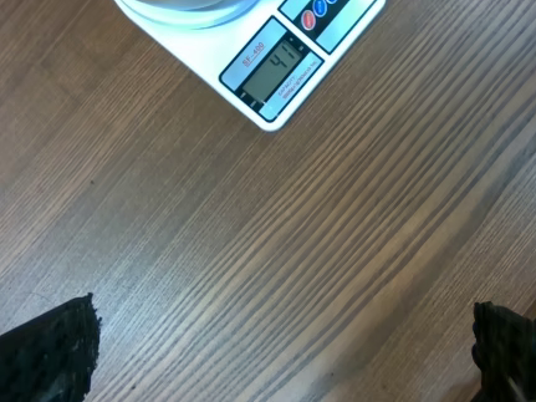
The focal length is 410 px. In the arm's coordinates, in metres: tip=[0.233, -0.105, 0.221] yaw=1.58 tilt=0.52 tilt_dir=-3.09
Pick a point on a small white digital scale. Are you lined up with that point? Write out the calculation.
Small white digital scale: at (261, 42)
Going straight down, the gripper lands at: (300, 239)
Offset right in the image ≈ -0.032 m
Offset up in the image ≈ 0.155 m
Image right, in the arm's axes = (cos(yaw), sin(yaw)) = (cos(1.58), sin(1.58)) = (-0.009, 1.000)
Image up, in the arm's axes = (-sin(yaw), cos(yaw)) = (-1.000, -0.009)
Move = offset right * image right + offset up * image up = -0.032 * (-0.009, 1.000) + 0.155 * (-1.000, -0.009) = (-0.155, -0.033) m
New position = tip + move = (0.233, -0.105) + (-0.155, -0.033) = (0.078, -0.138) m
Length of the move = sqrt((-0.155)^2 + (-0.033)^2) = 0.158 m
Lined up (within 0.02 m)? 0.158 >= 0.02, so no
